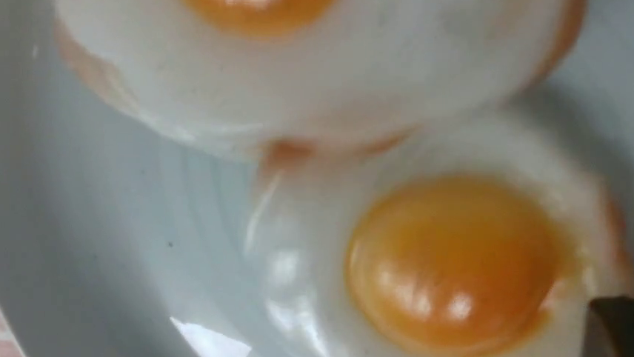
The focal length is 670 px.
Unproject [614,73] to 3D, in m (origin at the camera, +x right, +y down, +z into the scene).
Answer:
(0.047, -0.017, 0.105)

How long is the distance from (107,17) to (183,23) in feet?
0.039

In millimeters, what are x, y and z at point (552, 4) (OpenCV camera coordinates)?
(35, -26, 98)

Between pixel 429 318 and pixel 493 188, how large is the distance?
0.024 m

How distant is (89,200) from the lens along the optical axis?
147 millimetres

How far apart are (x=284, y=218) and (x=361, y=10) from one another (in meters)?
0.042

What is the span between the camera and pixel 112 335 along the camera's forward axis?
0.496 feet

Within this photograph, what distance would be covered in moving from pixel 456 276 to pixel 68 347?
0.090 meters

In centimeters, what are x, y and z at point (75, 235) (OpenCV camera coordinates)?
(-5.2, 1.2, 15.0)

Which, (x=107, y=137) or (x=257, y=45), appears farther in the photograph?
(x=107, y=137)

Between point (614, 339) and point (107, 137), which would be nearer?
point (614, 339)

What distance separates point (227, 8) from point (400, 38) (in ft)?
0.085

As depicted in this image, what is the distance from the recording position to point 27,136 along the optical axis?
0.146 m

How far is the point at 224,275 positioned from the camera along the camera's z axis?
14.1 cm

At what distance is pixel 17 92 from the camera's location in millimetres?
143

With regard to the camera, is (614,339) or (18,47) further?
(18,47)

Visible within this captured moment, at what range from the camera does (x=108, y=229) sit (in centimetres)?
14.7

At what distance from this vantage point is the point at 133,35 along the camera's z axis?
10.7 centimetres

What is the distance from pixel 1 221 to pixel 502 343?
4.21 inches

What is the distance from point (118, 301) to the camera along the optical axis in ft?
0.496

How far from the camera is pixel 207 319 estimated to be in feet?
0.481
